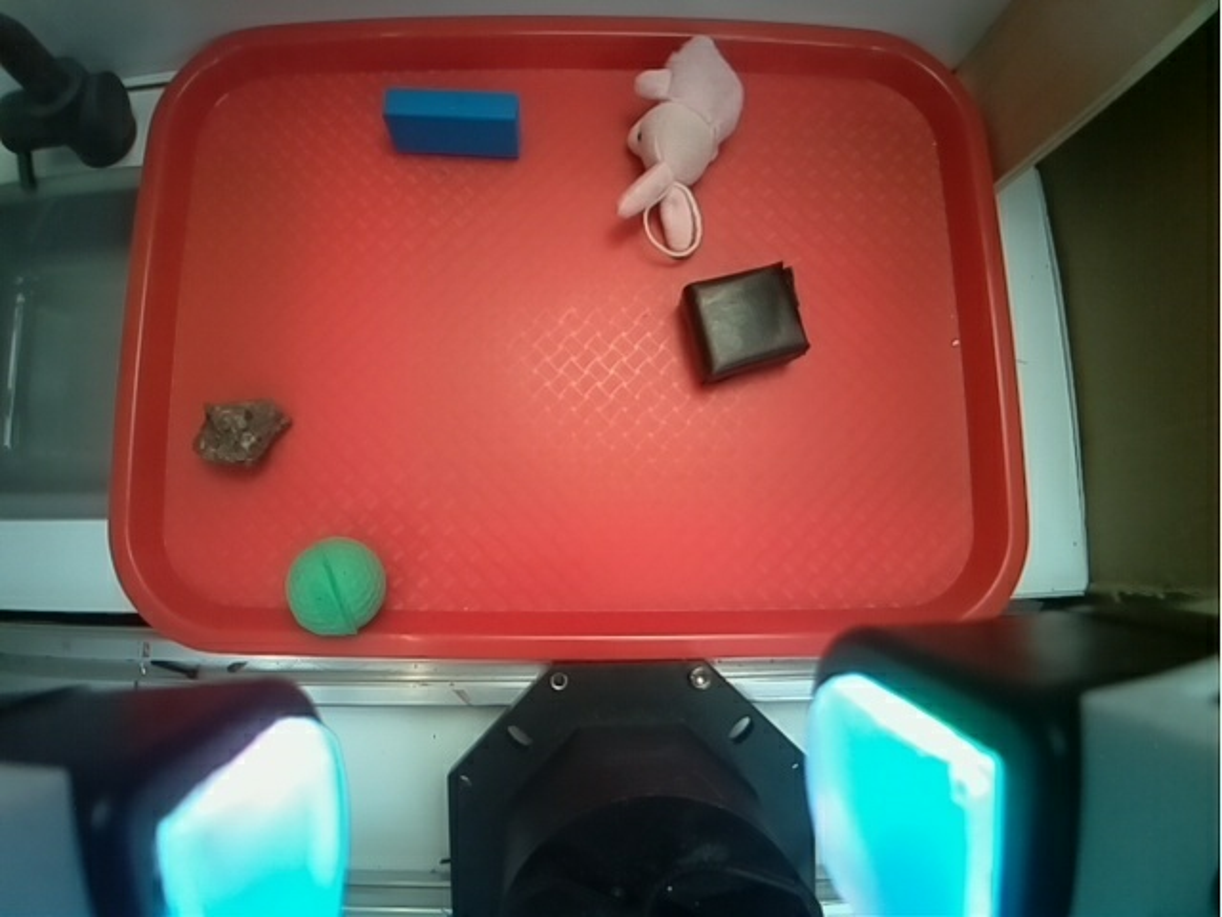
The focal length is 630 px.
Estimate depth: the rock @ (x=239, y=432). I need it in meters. The depth is 0.276 meters.
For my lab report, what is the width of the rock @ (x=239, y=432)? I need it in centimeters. It's about 3.8 centimeters across.
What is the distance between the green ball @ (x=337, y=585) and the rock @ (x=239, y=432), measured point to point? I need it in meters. The distance is about 0.086 meters.
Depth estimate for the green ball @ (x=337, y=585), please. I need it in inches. The depth is 10.0 inches.
